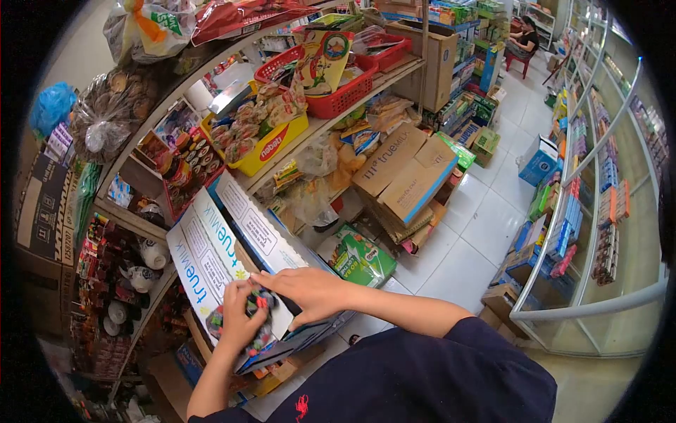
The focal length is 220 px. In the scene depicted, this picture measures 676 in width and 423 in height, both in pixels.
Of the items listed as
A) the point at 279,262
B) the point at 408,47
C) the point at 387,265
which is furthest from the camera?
the point at 387,265

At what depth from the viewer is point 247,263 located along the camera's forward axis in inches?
13.83

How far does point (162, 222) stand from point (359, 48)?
1.06 metres

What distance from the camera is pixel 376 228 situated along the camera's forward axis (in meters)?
1.33

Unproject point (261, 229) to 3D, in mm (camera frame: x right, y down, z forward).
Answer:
(-161, 32, 399)

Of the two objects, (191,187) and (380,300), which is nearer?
(380,300)

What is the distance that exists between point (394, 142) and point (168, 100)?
0.88 metres

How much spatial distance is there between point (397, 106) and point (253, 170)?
740 mm

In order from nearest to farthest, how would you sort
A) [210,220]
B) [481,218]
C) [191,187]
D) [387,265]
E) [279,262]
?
[279,262], [210,220], [191,187], [387,265], [481,218]

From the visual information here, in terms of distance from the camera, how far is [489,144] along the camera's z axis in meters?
1.25

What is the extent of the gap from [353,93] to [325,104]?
103mm

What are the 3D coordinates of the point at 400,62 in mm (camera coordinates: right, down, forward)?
(235, -632, 723)

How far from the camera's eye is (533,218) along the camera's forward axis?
3.181 feet

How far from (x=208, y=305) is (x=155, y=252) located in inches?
12.21

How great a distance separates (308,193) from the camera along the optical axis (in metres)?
0.95

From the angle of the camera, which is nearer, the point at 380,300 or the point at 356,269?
the point at 380,300

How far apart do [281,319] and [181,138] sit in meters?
0.73

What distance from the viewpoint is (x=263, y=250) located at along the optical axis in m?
0.39

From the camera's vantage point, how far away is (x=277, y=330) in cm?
30.2

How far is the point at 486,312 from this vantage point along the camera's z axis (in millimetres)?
1017

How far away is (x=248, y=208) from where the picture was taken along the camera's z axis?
16.60 inches

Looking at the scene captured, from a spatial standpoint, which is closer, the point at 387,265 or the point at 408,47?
the point at 408,47

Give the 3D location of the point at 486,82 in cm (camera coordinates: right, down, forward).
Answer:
(107.5, -99.1, 115.2)
